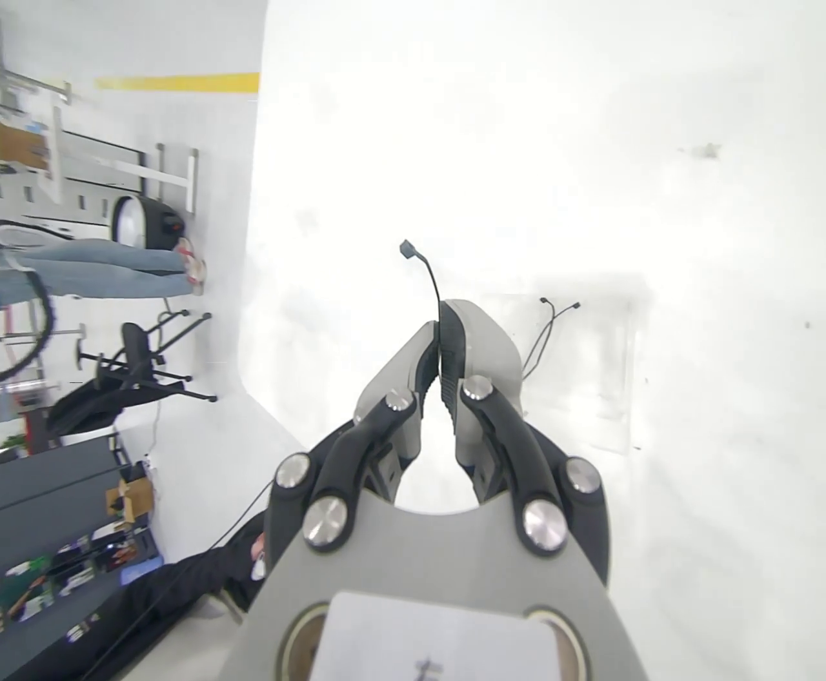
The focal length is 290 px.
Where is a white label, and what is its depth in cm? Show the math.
Position in the image: (374, 637)
Endpoints: (322, 636), (554, 636)
Span in pixels = 554 - 322 = 232 px
Real span ~ 3.6 cm
Distance = focal length * real span / span in pixels = 290 * 3.6 / 232 = 4.5 cm
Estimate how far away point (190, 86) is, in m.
1.963
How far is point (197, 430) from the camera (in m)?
2.498
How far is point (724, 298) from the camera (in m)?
0.162
